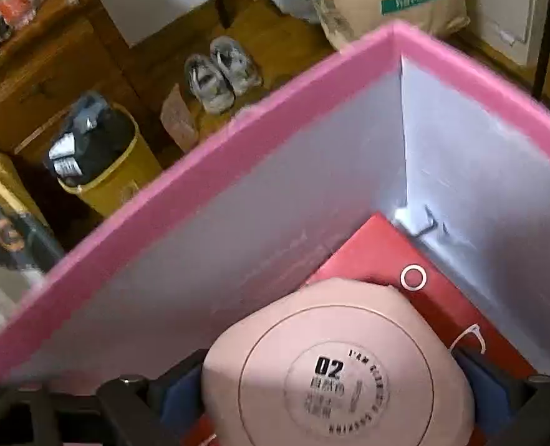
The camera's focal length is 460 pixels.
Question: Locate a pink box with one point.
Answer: 241,145

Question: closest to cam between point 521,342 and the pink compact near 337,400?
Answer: the pink compact near 337,400

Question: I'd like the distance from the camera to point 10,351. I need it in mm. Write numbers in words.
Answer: one hundred eleven millimetres

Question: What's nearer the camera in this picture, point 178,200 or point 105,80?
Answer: point 178,200

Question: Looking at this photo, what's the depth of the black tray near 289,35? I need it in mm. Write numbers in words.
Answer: can't see any black tray

